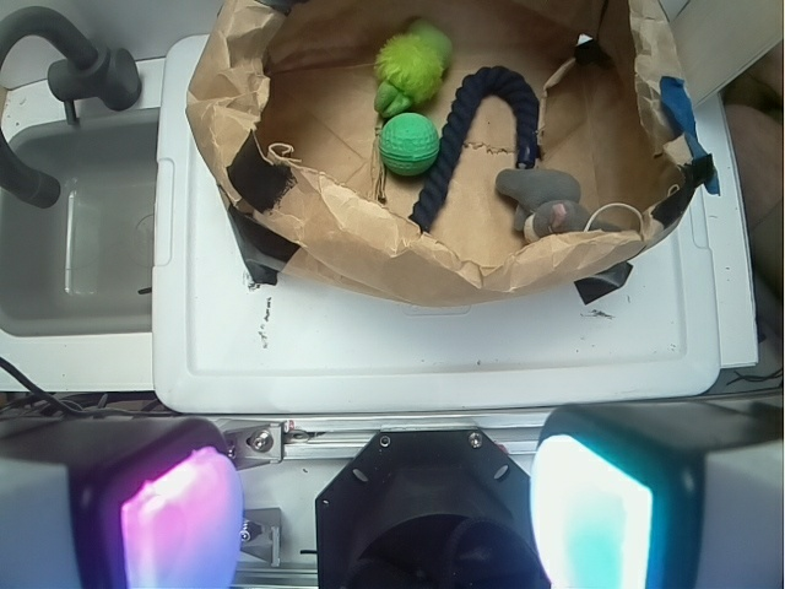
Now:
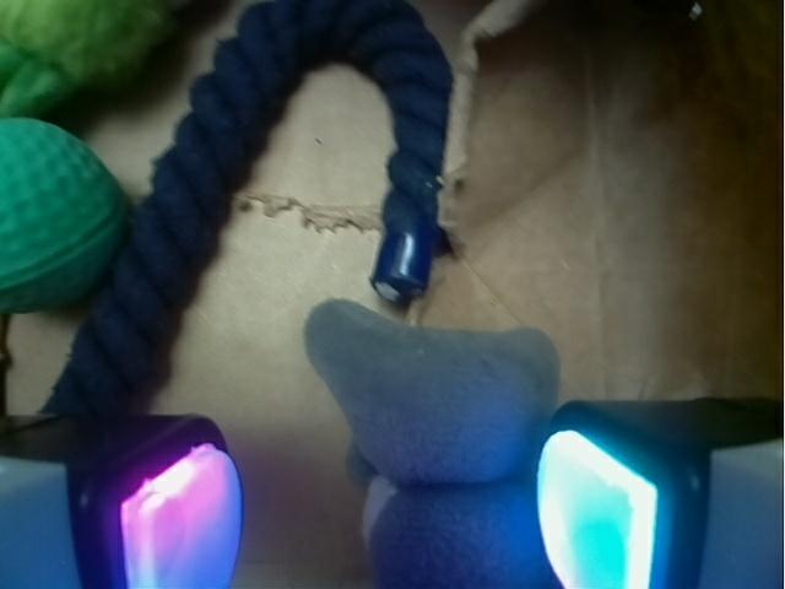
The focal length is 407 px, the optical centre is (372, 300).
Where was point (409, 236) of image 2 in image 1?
[527, 148]
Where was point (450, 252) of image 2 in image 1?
[539, 157]
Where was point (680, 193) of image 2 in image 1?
[620, 132]
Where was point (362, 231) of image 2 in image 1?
[507, 153]
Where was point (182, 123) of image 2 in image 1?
[448, 116]
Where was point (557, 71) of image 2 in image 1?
[573, 94]
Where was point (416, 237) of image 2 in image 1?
[530, 148]
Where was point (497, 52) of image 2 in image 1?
[551, 90]
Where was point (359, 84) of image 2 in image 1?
[501, 102]
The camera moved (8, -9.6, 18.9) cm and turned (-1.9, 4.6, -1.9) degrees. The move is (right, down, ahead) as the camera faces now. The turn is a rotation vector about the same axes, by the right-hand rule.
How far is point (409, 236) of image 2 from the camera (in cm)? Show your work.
Same point in image 1: (527, 148)
Lens distortion: small
With the camera's turn undone = (527, 148) rotated by (1.9, -4.6, 1.9) degrees = (497, 141)
Shift in y = 141 - 236 = -95 px
Pixels from centre = 141 - 300 = -159 px
Depth = (focal length × move down - pixels from centre × move ahead) / shift = (407 × (-9.6) - (-159) × 18.9) / (-95) = (-3907.2 - (-3005.1)) / (-95) = -902.1 / (-95) = 9.5 cm
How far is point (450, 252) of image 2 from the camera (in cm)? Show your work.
Same point in image 1: (539, 157)
Lens distortion: small
With the camera's turn undone = (539, 157) rotated by (1.9, -4.6, 1.9) degrees = (508, 151)
Shift in y = 151 - 252 = -101 px
Pixels from centre = 151 - 300 = -149 px
Depth = (focal length × move down - pixels from centre × move ahead) / shift = (407 × (-9.6) - (-149) × 18.9) / (-101) = (-3907.2 - (-2816.1)) / (-101) = -1091.1 / (-101) = 10.8 cm
